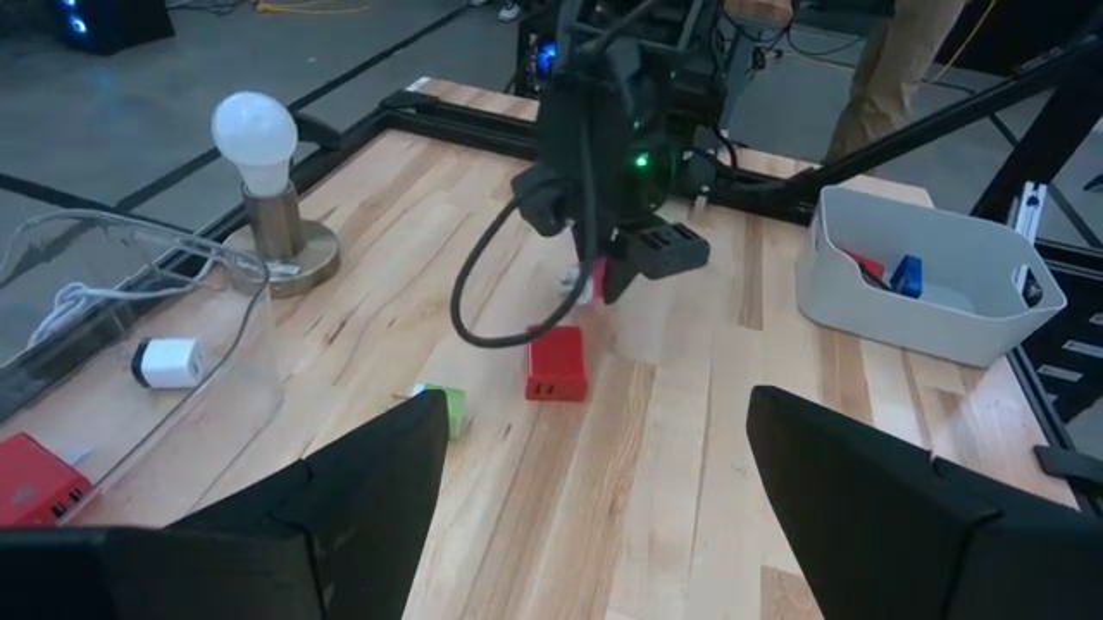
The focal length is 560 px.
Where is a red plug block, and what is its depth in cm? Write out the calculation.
Position in the image: (557, 381)
Edge pixels: (528, 363), (583, 363)
Size in pixels = 583 - 528 = 55 px
True size ≈ 4.2 cm
Distance = focal length * true size / size in pixels = 560 * 4.2 / 55 = 42.8 cm
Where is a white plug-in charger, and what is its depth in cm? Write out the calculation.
Position in the image: (166, 364)
Edge pixels: (168, 338), (168, 388)
Size in pixels = 388 - 338 = 50 px
True size ≈ 3.5 cm
Distance = focal length * true size / size in pixels = 560 * 3.5 / 50 = 39.2 cm
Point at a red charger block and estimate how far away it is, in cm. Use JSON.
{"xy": [43, 488], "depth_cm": 30.8}
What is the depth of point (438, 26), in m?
3.991
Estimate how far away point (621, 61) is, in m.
0.321
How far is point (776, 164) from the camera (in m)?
0.785
